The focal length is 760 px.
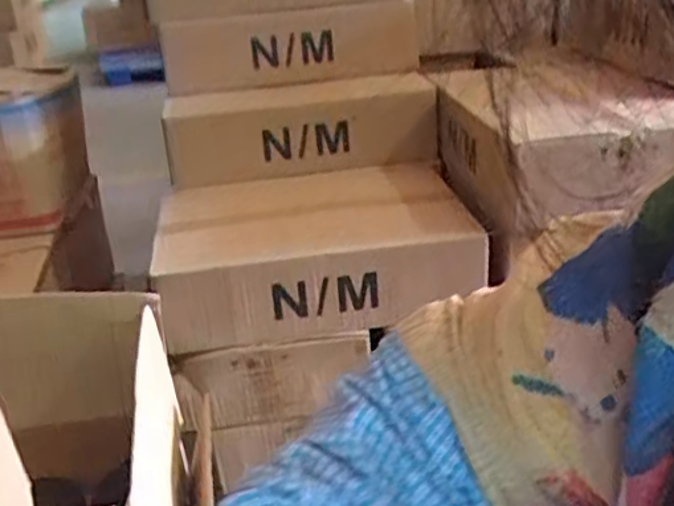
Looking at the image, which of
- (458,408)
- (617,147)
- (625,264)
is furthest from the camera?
(617,147)

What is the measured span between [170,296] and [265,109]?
85.3cm

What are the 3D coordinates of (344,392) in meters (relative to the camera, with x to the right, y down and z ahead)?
(0.004, 0.071, 0.390)

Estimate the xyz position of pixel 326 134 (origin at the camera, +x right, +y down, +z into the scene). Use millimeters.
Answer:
(-29, -324, 2088)

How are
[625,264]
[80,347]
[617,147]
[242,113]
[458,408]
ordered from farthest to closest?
1. [242,113]
2. [617,147]
3. [80,347]
4. [458,408]
5. [625,264]

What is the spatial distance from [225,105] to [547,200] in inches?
39.51

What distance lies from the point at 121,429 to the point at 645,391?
122.2 centimetres

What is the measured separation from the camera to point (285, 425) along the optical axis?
5.305 ft

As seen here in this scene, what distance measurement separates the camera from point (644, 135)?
4.963 ft

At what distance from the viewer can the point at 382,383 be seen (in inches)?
15.16

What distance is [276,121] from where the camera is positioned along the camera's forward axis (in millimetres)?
2124

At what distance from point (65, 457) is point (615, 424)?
122.3 centimetres

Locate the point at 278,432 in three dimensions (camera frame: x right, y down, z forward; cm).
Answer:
(-12.4, 38.2, 162.1)

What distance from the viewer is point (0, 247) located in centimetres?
202.2

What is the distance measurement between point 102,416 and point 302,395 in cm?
44.0

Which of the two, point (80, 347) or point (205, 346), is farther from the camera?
point (205, 346)

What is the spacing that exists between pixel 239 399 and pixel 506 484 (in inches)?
47.79

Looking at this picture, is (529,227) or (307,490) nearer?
(307,490)

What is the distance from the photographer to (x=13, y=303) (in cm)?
114.2

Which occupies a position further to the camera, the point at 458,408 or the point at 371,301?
the point at 371,301

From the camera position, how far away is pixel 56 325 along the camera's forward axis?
3.791ft

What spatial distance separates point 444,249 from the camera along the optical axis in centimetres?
162.6

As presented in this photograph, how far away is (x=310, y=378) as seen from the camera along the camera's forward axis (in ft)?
5.158
